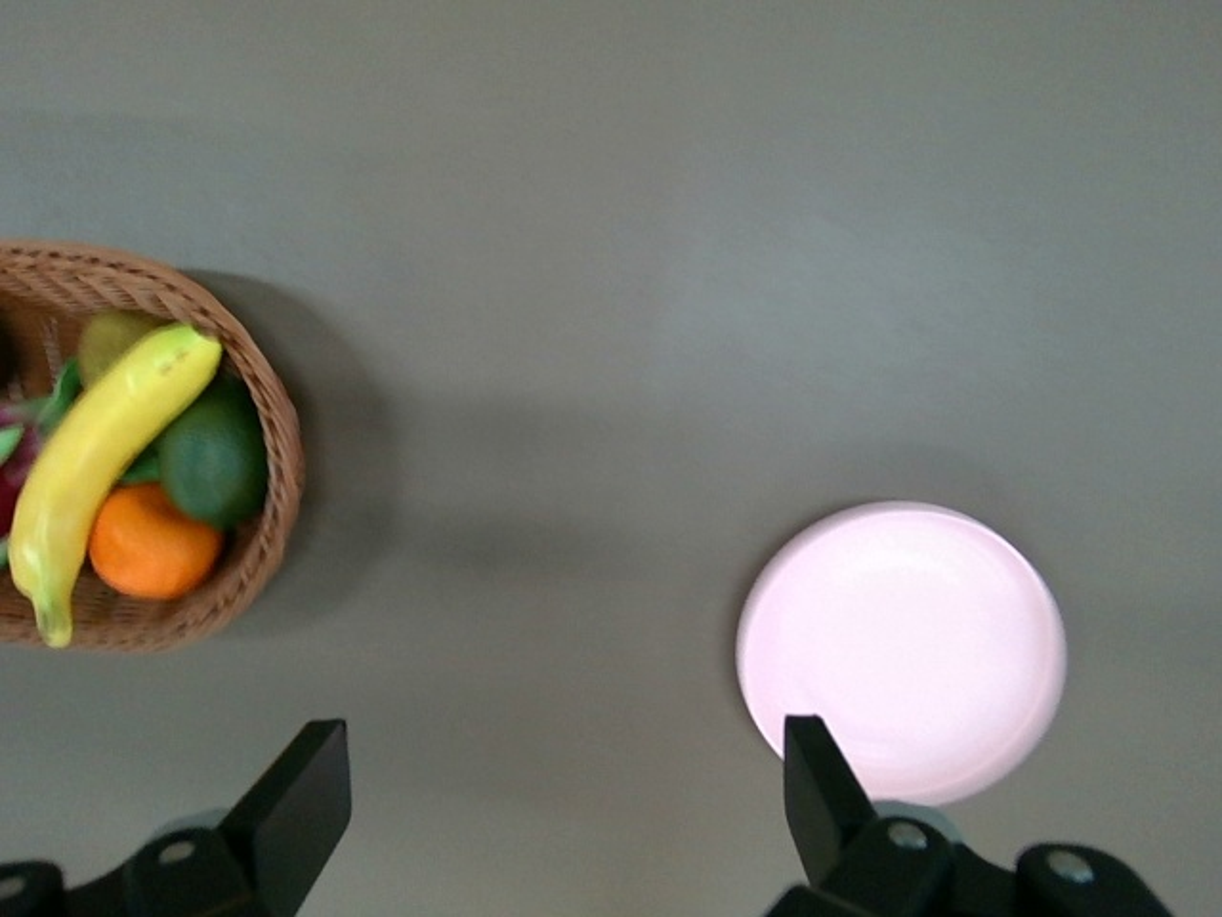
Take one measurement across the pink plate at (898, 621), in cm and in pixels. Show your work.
Actual span: about 20.4 cm
Edges: (759, 580), (1050, 720)
Apparent span = sqrt((1050 - 759)^2 + (720 - 580)^2) = 323 px
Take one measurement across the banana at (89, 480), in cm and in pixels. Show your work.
Actual span: about 17.6 cm
Edges: (27, 596), (174, 326)
Apparent span = sqrt((174 - 27)^2 + (596 - 326)^2) = 307 px
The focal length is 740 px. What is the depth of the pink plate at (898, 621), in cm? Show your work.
Depth = focal length * actual span / apparent span = 740 * 20.4 / 323 = 46.7 cm
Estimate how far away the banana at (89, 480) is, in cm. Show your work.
Depth = focal length * actual span / apparent span = 740 * 17.6 / 307 = 42.4 cm
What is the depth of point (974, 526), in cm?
45.1
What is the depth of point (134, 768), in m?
0.543
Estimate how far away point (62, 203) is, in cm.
48.1
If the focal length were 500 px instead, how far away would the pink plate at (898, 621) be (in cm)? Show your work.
Depth = focal length * actual span / apparent span = 500 * 20.4 / 323 = 31.6 cm
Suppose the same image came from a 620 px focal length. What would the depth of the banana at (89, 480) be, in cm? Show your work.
Depth = focal length * actual span / apparent span = 620 * 17.6 / 307 = 35.5 cm
